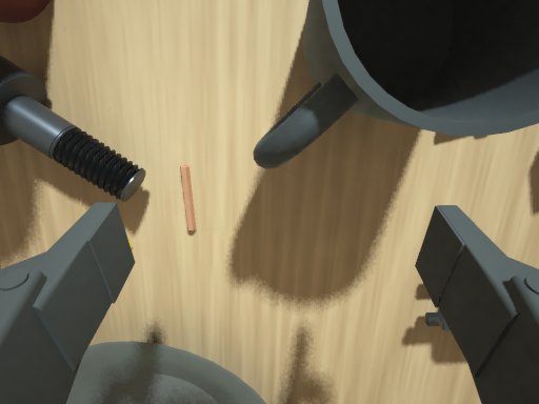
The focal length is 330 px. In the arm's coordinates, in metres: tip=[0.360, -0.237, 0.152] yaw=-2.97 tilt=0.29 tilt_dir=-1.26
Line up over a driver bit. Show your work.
Driver bit: pixel (187, 197)
Going straight down, the gripper lands at: (282, 168)
Error right in the picture: about -0.050 m
Error up in the picture: about -0.016 m
Picture right, in the arm's axes = (cos(yaw), sin(yaw)) = (cos(-2.97), sin(-2.97)) = (-0.985, -0.171)
Picture up, in the arm's axes = (-sin(yaw), cos(yaw)) = (0.171, -0.985)
Move = error right * picture right + error up * picture up = -0.050 * (-0.985, -0.171) + (-0.016) * (0.171, -0.985) = (0.047, 0.024) m
Goal = tip + move = (0.360, -0.237) + (0.047, 0.024) = (0.407, -0.213) m
Length of the move = sqrt(0.047^2 + 0.024^2) = 0.053 m
Lined up to begin with (within 0.02 m)? 0.053 >= 0.02, so no
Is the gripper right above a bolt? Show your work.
Bolt: pixel (60, 135)
Going straight down, the gripper lands at: (282, 168)
Error right in the picture: about -0.100 m
Error up in the picture: about 0.019 m
Picture right, in the arm's axes = (cos(yaw), sin(yaw)) = (cos(-2.97), sin(-2.97)) = (-0.985, -0.171)
Picture up, in the arm's axes = (-sin(yaw), cos(yaw)) = (0.171, -0.985)
Move = error right * picture right + error up * picture up = -0.100 * (-0.985, -0.171) + 0.019 * (0.171, -0.985) = (0.102, -0.002) m
Goal = tip + move = (0.360, -0.237) + (0.102, -0.002) = (0.462, -0.239) m
Length of the move = sqrt(0.102^2 + (-0.002)^2) = 0.102 m
Lined up (within 0.02 m)? 0.102 >= 0.02, so no
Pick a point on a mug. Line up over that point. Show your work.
Mug: pixel (414, 67)
Going straight down, the gripper lands at: (282, 168)
Error right in the picture: about 0.061 m
Error up in the picture: about 0.049 m
Picture right, in the arm's axes = (cos(yaw), sin(yaw)) = (cos(-2.97), sin(-2.97)) = (-0.985, -0.171)
Picture up, in the arm's axes = (-sin(yaw), cos(yaw)) = (0.171, -0.985)
Move = error right * picture right + error up * picture up = 0.061 * (-0.985, -0.171) + 0.049 * (0.171, -0.985) = (-0.052, -0.059) m
Goal = tip + move = (0.360, -0.237) + (-0.052, -0.059) = (0.308, -0.296) m
Length of the move = sqrt((-0.052)^2 + (-0.059)^2) = 0.079 m
Lined up to begin with (within 0.02 m)? 0.079 >= 0.02, so no
